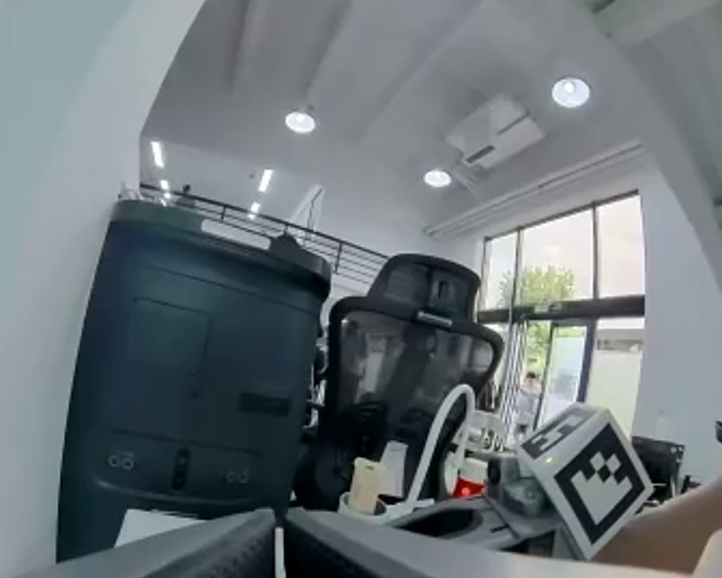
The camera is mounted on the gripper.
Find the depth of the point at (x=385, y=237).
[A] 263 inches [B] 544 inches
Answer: A
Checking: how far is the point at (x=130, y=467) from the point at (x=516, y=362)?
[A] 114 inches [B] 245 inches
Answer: B
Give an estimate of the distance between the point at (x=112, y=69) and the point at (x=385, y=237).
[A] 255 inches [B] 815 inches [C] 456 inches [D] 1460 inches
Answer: A
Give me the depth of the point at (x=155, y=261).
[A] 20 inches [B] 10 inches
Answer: A
